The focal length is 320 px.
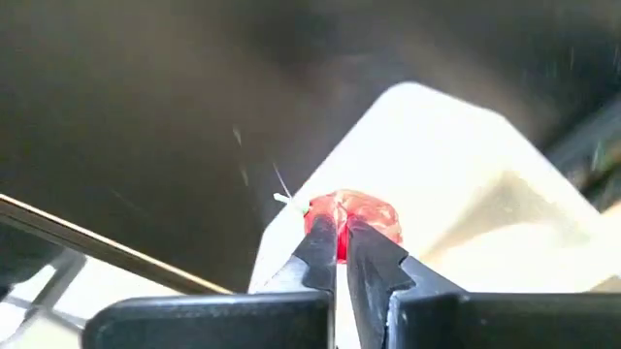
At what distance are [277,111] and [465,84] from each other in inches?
4.86

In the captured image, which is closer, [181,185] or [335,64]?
[335,64]

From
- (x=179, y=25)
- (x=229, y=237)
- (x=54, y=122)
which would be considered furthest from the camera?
(x=229, y=237)

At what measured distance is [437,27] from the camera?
186mm

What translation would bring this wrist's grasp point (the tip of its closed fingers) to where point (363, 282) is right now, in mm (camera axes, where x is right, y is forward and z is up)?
(1, -31, -8)

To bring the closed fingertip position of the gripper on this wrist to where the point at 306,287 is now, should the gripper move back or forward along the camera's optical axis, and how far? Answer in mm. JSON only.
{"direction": "back", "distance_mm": 49}

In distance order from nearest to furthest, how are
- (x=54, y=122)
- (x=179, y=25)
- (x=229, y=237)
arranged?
(x=179, y=25)
(x=54, y=122)
(x=229, y=237)

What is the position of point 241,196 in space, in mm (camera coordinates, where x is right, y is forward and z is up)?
(-57, 237, -15)

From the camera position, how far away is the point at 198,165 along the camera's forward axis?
221 millimetres

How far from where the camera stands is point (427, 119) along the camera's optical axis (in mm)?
212

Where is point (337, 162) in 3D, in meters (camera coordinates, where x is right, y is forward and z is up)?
(0.014, 0.222, 0.010)

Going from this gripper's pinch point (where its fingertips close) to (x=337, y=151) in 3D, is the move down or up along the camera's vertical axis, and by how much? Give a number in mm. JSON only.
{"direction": "up", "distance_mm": 35}

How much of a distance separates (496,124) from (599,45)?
0.245 ft

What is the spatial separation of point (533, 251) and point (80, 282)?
1.154ft

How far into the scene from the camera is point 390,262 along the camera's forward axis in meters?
0.071

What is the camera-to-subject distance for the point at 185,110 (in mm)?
200

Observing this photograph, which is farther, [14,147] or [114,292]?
[114,292]

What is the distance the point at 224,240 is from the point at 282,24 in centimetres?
16.9

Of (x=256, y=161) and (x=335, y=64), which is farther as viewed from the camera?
(x=256, y=161)

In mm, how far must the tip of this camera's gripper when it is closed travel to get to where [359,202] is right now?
12

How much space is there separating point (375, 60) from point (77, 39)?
0.560 feet

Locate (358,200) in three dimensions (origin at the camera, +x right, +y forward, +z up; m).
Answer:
(0.015, 0.116, -0.009)

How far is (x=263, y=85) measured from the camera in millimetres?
196

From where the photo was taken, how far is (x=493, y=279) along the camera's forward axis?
0.713 feet

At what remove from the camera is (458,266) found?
0.793 feet

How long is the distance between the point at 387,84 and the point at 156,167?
0.166 metres

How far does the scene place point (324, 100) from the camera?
0.667 feet
